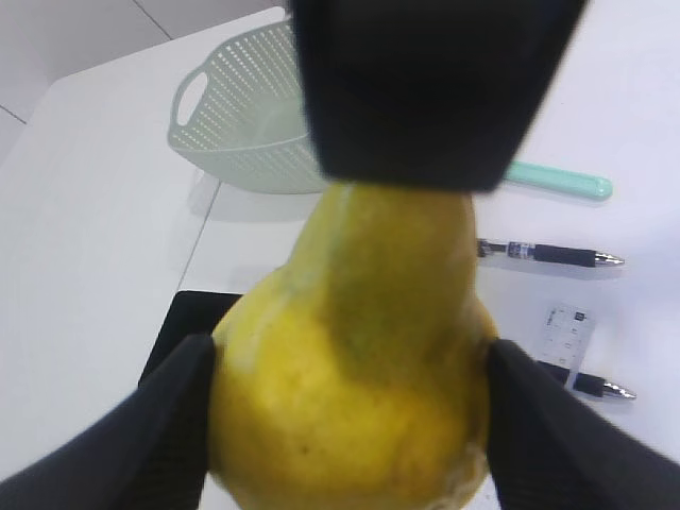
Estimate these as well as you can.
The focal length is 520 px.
Question: The point at (56, 301): less than 56 in from camera?
Answer: Yes.

Question: Of the point at (601, 194) and the point at (153, 92), which one is farther from the camera?
Answer: point at (153, 92)

Question: Depth to the point at (517, 405), please. I need it in inches. Just the number.
Answer: 4

Question: what is distance of the point at (315, 290) to the camera
I need it in inches. Just the number.
Answer: 4

